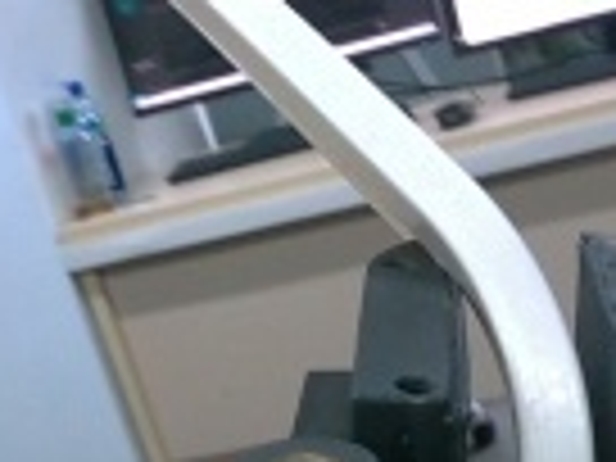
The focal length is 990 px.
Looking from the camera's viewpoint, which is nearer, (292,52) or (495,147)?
(292,52)

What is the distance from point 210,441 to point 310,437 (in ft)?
5.270

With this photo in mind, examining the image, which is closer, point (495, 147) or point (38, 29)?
point (495, 147)

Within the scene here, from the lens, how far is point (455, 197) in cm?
9.6

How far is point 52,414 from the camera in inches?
64.73

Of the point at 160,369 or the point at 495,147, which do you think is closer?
the point at 495,147

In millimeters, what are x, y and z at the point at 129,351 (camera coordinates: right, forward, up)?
(-279, 1618, -193)

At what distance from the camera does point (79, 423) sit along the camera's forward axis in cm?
164.1

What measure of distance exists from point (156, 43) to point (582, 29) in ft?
2.571

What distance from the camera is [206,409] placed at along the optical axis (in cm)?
162.3

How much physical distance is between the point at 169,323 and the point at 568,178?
661 mm

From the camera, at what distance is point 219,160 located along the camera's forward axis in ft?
5.805

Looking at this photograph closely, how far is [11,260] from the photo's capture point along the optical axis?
5.193 ft

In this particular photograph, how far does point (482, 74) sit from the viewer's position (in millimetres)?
1809

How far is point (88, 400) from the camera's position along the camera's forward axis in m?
1.626

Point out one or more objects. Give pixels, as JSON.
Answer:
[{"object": "white band", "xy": [473, 274]}]

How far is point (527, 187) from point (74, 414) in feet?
2.666

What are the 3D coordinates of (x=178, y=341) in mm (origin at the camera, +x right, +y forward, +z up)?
(-198, 1594, -177)
